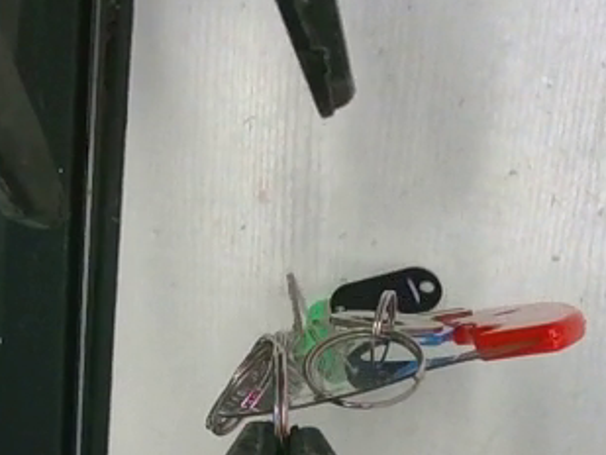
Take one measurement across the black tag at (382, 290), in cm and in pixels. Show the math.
True span ≈ 4.6 cm
Edge pixels: (334, 290), (442, 290)
Apparent span = 442 - 334 = 108 px
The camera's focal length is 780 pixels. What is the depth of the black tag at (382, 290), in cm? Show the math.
Distance from the camera = focal length · true span / apparent span = 780 · 4.6 / 108 = 33.2 cm
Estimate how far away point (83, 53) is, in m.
0.355
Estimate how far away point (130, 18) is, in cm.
34.8
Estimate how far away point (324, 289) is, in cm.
34.3
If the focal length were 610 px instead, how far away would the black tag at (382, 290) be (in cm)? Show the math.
Distance from the camera = focal length · true span / apparent span = 610 · 4.6 / 108 = 26.0 cm
